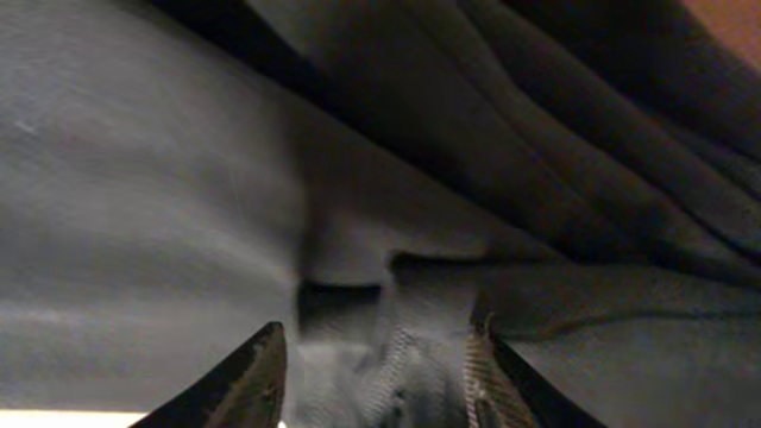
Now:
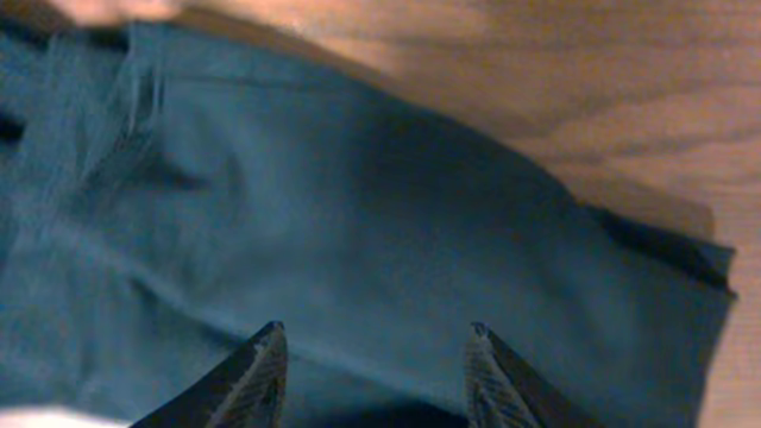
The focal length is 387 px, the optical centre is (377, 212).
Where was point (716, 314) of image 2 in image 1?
out of view
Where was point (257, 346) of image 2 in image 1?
on the gripper
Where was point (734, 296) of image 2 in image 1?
out of view
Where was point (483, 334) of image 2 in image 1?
on the gripper
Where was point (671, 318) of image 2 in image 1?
out of view
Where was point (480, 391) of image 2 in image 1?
on the gripper
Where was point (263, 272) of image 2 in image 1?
[420, 284]
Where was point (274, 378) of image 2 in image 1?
on the gripper
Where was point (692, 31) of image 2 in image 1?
out of view
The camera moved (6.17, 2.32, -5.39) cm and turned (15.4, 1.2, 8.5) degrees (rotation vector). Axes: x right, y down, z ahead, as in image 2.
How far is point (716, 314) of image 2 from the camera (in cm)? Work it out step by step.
Match in image 1: out of view, so can't triangulate
Depth by eye ≈ 16.8 cm
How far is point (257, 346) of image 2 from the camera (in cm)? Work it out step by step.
Match in image 1: it moves with the camera, so can't triangulate
Depth by eye ≈ 8.0 cm
